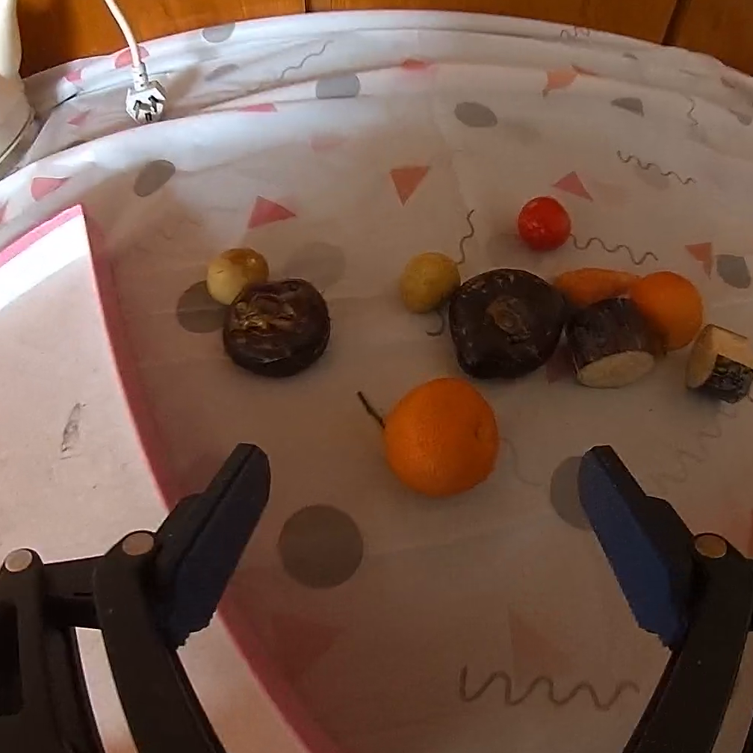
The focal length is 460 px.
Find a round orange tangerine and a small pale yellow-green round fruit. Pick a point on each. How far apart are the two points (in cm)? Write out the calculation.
Round orange tangerine: at (442, 437), depth ≈ 14.3 cm
Small pale yellow-green round fruit: at (236, 273), depth ≈ 18.5 cm
Difference in the image plane ≈ 10.4 cm
Depth difference = 18.5 − 14.3 = 4.2 cm
Total distance = √(difference in the image plane² + depth difference²) = √(10.4² + 4.2²) = 11.2 cm
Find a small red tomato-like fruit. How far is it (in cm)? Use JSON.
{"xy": [544, 222], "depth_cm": 22.6}
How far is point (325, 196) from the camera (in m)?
0.244
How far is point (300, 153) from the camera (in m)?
0.263
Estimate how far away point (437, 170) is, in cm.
26.5
